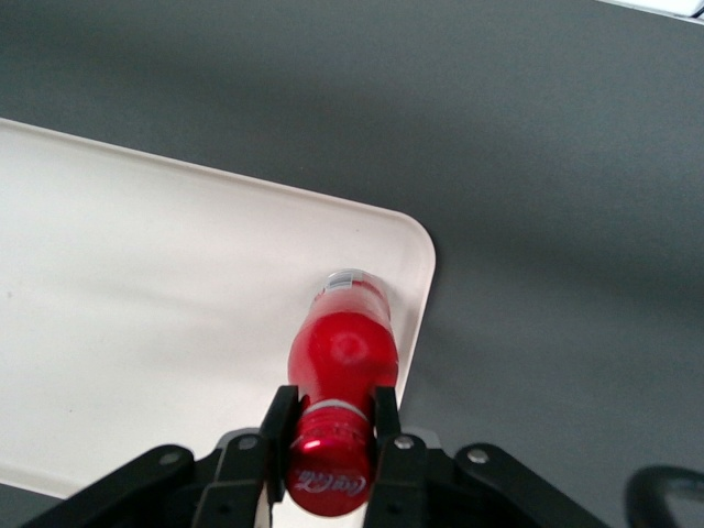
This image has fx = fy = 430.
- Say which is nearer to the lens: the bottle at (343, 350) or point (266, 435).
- Point (266, 435).
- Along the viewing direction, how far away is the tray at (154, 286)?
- 31.6 cm.
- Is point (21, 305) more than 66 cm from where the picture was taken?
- No.
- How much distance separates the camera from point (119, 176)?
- 31.4 cm.
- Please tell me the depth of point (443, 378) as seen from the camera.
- 31.3 cm.
